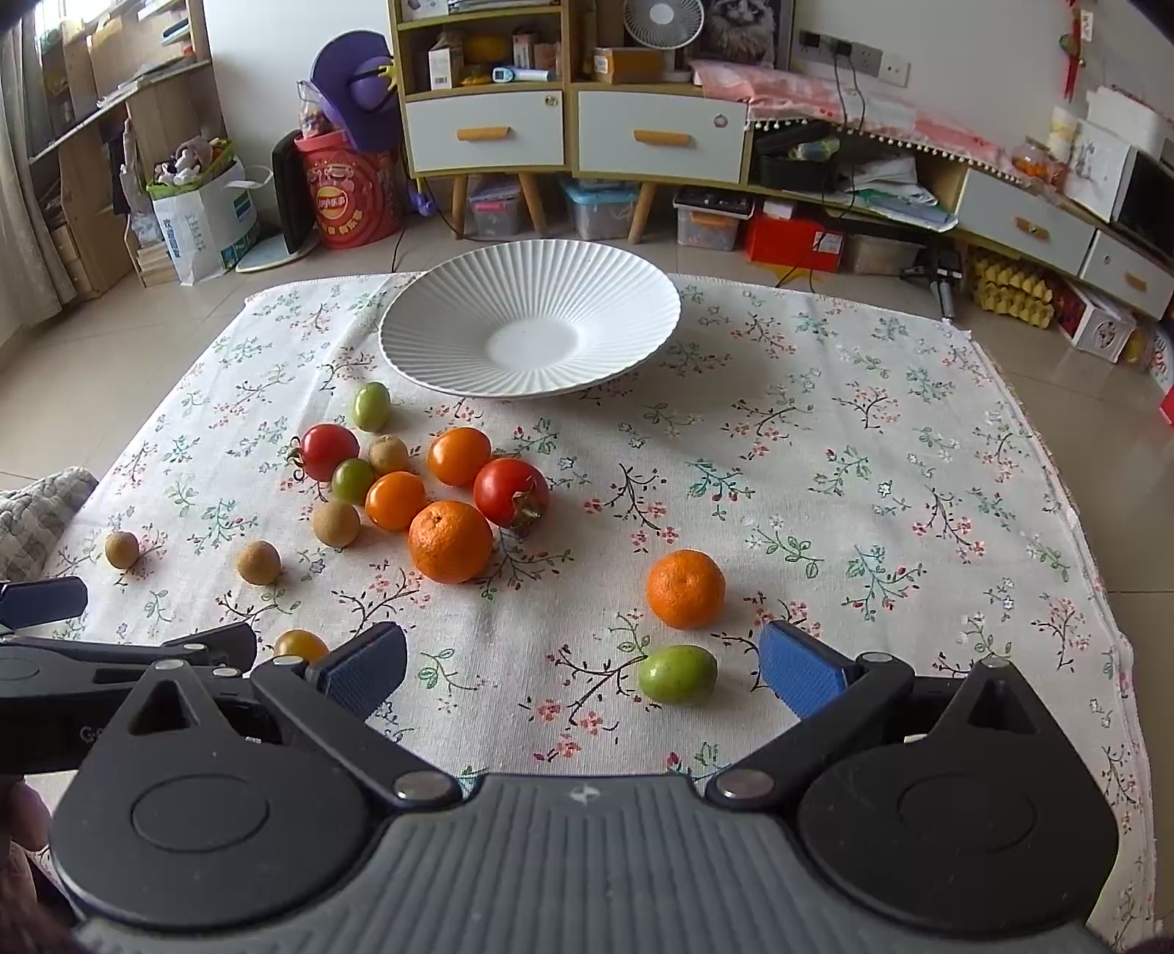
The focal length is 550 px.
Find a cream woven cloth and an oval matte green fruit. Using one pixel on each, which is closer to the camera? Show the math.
Cream woven cloth: at (862, 475), depth ≈ 31.0 cm
Oval matte green fruit: at (679, 674), depth ≈ 22.1 cm
Comparison: 22.1 < 31.0
Closer to the camera: oval matte green fruit
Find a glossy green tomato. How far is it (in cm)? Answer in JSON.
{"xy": [352, 478], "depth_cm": 29.3}
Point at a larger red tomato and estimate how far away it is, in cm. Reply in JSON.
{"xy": [328, 445], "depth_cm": 29.9}
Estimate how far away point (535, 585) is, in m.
0.269
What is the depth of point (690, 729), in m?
0.222
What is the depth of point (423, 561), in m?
0.251
